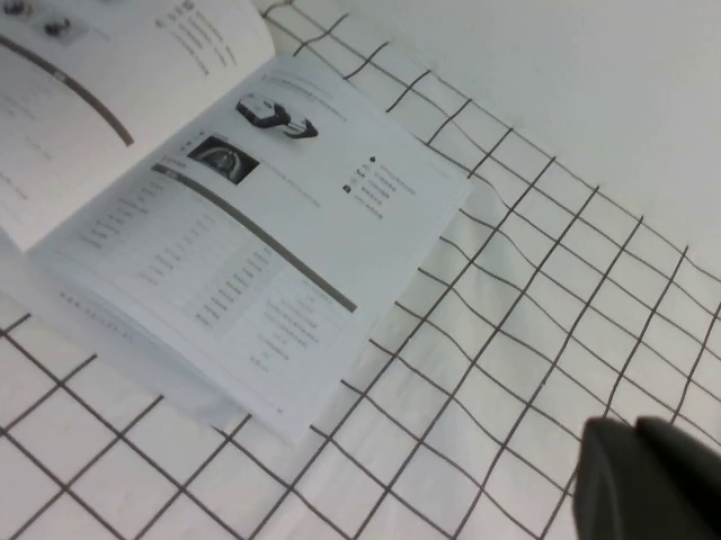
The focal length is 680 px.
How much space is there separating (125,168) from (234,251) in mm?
99

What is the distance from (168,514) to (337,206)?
9.64 inches

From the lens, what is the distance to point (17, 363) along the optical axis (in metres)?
0.40

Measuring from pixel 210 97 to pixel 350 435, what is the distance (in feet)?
0.93

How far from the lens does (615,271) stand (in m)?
0.56

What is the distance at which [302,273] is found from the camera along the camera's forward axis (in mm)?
472

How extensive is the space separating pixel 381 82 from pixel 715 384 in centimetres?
36.7

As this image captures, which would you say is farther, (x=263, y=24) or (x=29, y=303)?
(x=263, y=24)

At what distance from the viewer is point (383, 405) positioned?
1.460ft

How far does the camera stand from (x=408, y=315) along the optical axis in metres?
0.49

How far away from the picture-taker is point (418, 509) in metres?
0.42

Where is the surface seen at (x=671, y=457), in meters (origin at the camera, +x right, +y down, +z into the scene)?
(0.045, 0.025, 0.100)

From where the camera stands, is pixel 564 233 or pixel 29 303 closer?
pixel 29 303

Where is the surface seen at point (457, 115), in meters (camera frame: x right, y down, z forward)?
(0.088, -0.150, 0.606)

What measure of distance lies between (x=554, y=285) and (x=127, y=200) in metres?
0.32

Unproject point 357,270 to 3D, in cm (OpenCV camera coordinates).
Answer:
(0.0, -1.0, 49.1)

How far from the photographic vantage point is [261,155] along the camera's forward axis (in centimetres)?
50.9

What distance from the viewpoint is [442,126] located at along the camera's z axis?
0.59 metres

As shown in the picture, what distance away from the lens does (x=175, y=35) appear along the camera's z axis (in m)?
0.52

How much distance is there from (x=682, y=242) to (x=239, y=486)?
1.425ft

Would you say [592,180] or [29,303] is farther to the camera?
[592,180]
